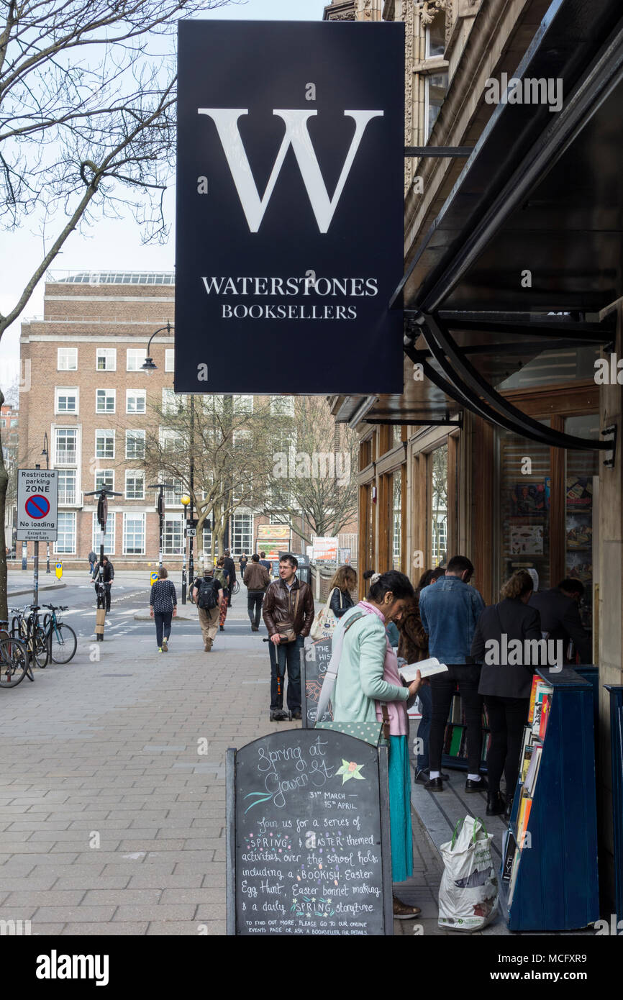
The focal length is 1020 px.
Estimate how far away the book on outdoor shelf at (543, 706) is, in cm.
539.8
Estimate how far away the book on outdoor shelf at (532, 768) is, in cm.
518.4
